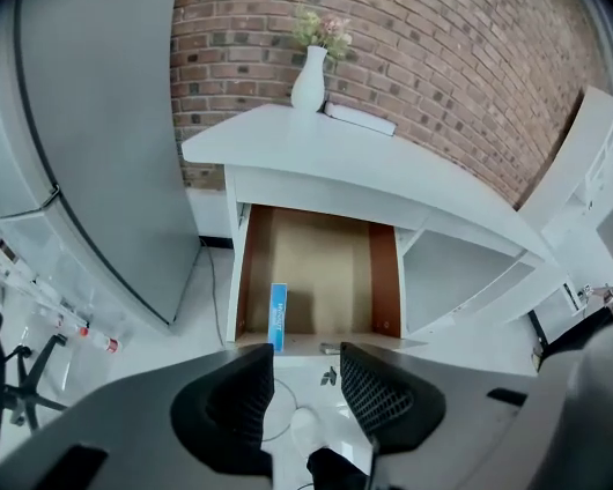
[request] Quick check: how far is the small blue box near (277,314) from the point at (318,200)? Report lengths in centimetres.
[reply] 16cm.
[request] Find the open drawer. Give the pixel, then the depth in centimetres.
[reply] (319,255), 41cm
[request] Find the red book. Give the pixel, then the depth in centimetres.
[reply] Not in view.
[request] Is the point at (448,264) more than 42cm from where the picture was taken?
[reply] Yep.
